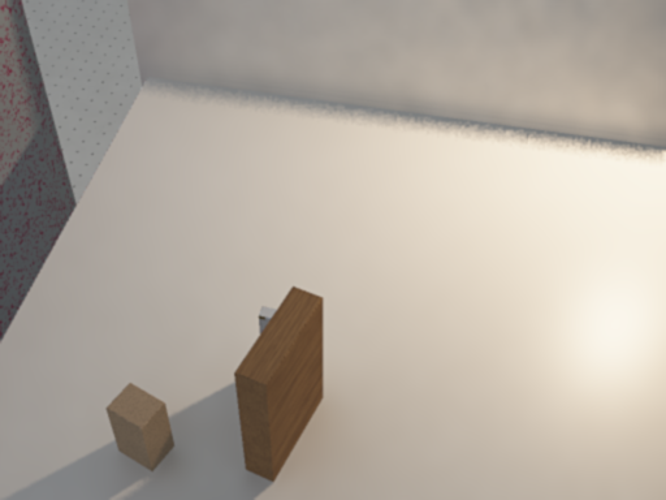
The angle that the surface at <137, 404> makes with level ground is 0 deg.
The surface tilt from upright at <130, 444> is 0 deg.
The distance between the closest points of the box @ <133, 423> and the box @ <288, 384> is 7.7 centimetres.
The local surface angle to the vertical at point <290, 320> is 90 deg.
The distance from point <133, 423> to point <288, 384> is 14.9 centimetres.
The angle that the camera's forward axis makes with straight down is 43 deg.
